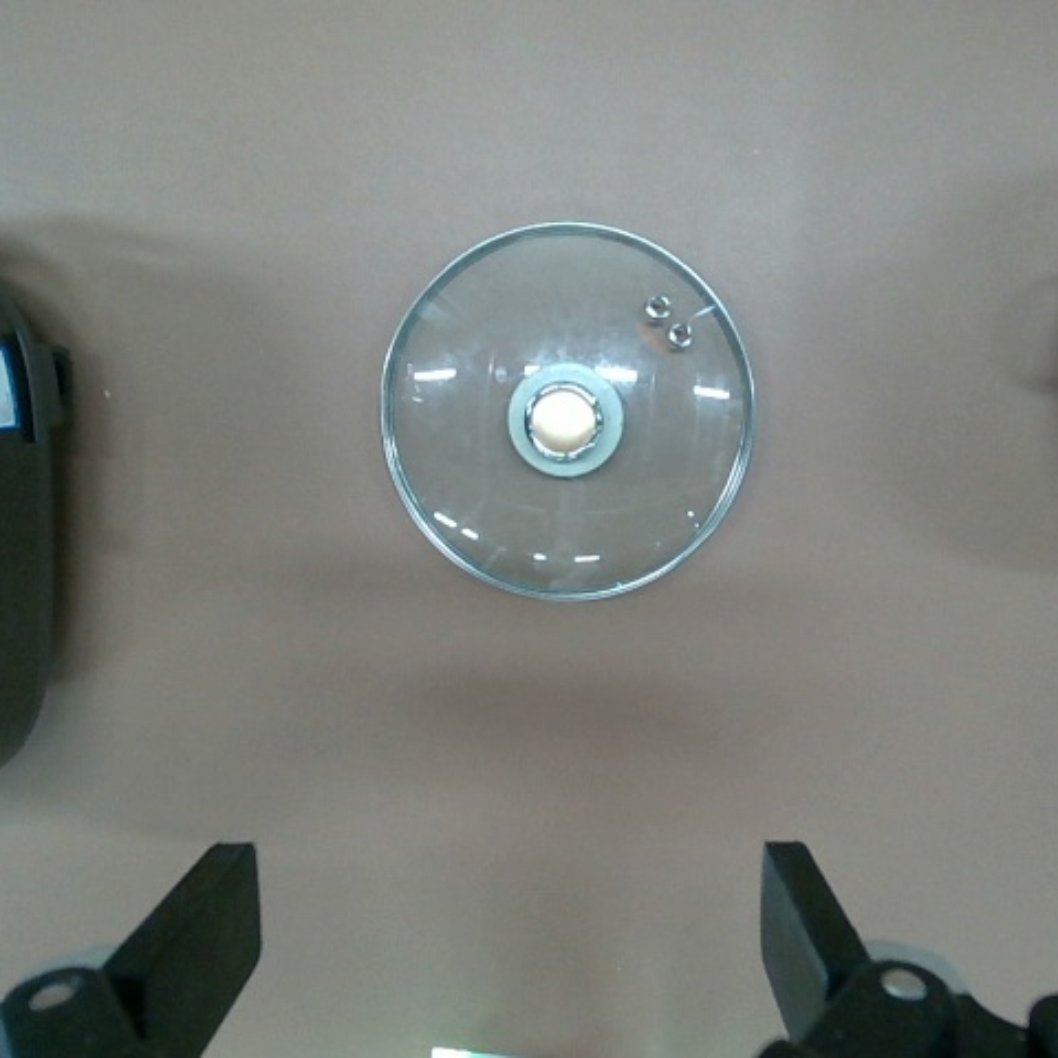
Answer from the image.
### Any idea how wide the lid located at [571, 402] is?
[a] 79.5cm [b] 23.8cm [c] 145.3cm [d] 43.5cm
[b]

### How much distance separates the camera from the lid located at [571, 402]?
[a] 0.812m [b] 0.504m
[b]

